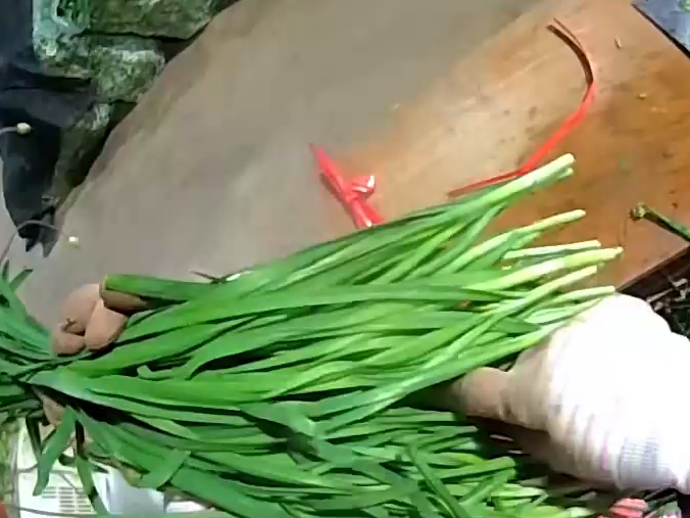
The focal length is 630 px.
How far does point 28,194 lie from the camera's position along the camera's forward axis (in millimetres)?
2129

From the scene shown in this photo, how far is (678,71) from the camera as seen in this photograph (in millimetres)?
570

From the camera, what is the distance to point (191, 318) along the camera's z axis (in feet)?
1.00

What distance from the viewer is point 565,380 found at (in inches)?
9.83

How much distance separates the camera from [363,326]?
0.997 feet

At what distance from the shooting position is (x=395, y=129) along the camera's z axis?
81.3cm

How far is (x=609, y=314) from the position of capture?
0.27m

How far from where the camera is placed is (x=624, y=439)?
0.769 feet

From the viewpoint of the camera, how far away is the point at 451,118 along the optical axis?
0.75 metres
